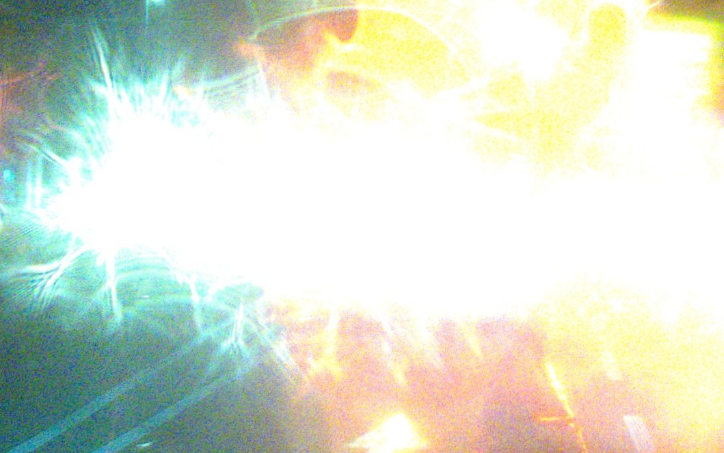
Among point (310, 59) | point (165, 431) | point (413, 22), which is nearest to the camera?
point (165, 431)

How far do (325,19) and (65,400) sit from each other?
77.2 feet

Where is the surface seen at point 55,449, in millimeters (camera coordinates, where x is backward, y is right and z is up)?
(-13244, -1720, -1245)

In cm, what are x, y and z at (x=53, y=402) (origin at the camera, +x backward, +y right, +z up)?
(-1613, -210, -119)

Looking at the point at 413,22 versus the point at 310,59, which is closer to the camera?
the point at 310,59

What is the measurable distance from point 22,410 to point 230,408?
1.40 metres

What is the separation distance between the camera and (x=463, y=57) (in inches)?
1862

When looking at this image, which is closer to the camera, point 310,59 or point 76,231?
point 310,59

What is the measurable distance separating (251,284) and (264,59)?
356 inches

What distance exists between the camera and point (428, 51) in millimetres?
47305

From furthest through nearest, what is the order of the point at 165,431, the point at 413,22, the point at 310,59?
the point at 413,22 > the point at 310,59 > the point at 165,431

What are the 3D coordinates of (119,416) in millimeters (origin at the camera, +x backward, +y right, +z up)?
(-15225, -1560, -1217)

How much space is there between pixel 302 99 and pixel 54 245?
22.7 feet

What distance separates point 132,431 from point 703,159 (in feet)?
197

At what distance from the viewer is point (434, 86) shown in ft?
155

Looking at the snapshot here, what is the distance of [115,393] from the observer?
16501mm

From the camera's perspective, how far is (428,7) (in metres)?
47.2

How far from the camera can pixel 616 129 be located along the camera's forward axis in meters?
73.1

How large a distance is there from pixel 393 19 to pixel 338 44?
1.21 metres

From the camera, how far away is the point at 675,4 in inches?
2864

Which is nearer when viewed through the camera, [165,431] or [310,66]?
[165,431]

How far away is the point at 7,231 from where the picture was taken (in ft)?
141

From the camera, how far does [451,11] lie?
4707 centimetres
